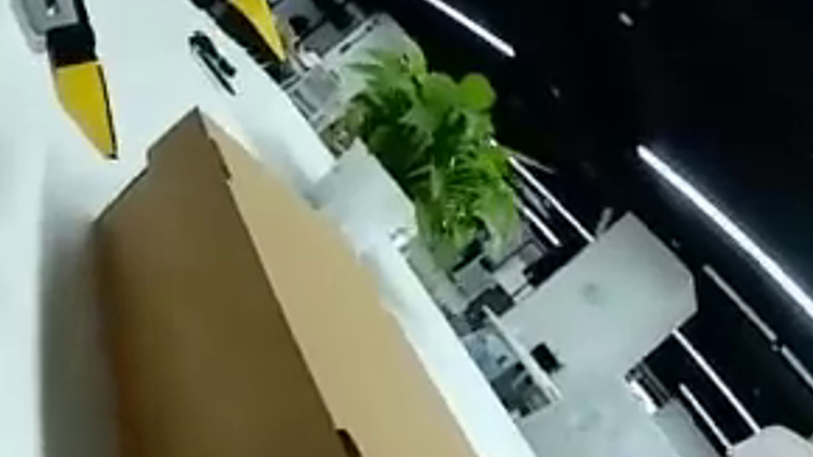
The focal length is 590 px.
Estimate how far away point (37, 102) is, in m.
0.367
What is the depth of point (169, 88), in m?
0.707
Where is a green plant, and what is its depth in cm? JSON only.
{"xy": [421, 121], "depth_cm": 82.0}
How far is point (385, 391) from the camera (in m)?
0.233
